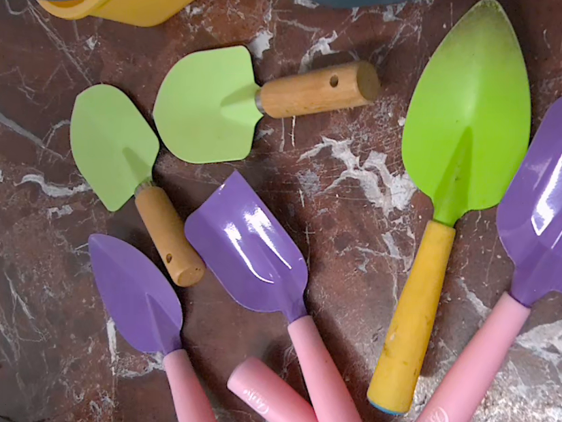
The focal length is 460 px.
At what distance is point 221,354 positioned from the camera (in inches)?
14.63

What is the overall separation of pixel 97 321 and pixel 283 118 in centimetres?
25.5

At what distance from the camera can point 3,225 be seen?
53.6 cm

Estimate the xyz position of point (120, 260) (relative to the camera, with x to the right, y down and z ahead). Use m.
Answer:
(-0.119, 0.037, 0.412)

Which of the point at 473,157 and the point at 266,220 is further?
the point at 266,220

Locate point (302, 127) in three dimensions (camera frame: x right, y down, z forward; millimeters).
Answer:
(17, -51, 315)

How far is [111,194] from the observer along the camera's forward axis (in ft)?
1.37

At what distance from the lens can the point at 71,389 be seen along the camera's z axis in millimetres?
489

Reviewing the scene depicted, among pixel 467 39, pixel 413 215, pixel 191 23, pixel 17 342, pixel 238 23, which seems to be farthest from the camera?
pixel 17 342

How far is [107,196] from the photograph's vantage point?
41.8 centimetres

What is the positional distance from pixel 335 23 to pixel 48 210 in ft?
1.07

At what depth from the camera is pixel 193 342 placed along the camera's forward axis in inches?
15.35

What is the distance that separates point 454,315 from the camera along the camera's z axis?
255mm

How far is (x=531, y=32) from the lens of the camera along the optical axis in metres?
0.22

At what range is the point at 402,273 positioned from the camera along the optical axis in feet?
0.90

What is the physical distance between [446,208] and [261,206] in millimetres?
121

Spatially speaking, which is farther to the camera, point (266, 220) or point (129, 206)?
point (129, 206)

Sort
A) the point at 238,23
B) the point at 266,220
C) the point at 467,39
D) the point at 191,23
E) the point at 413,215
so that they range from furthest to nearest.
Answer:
the point at 191,23, the point at 238,23, the point at 266,220, the point at 413,215, the point at 467,39

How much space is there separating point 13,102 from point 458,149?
430mm

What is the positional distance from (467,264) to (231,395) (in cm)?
21.0

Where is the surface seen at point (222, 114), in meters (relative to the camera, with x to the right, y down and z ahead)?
(-0.036, -0.064, 0.352)
